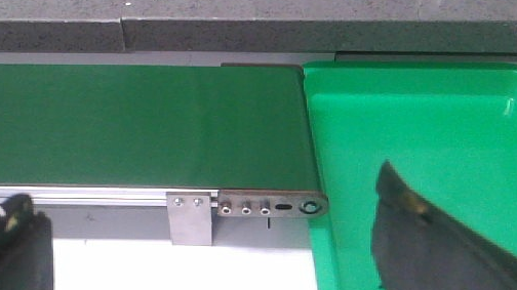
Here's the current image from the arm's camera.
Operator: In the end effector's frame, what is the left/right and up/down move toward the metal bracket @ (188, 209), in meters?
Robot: left: 0.012 m, down: 0.152 m
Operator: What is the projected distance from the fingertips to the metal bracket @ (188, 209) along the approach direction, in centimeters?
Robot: 23.2 cm
